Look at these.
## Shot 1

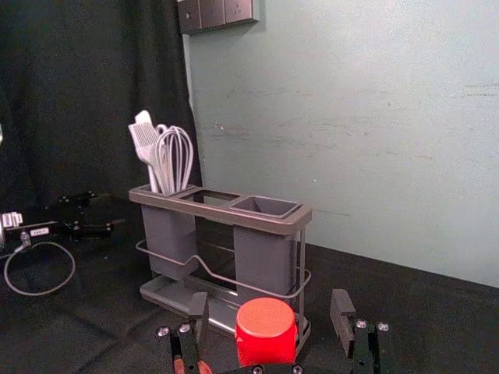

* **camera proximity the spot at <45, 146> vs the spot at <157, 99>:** spot at <45, 146>
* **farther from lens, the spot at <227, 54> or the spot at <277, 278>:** spot at <227, 54>
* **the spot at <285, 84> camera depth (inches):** 33.0
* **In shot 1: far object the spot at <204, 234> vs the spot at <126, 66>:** spot at <126, 66>
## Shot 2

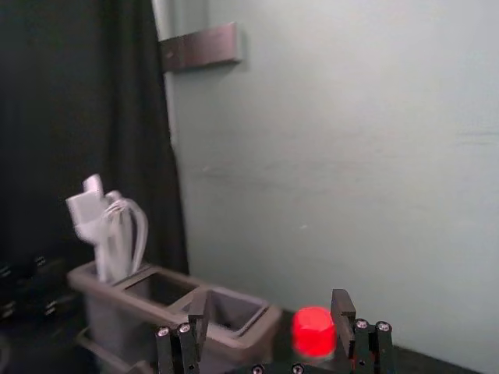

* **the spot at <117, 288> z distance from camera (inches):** 11.8
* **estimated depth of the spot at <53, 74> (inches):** 28.7
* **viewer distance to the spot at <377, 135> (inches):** 26.0
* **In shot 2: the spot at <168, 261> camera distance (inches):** 40.2
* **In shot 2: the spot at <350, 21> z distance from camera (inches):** 25.2
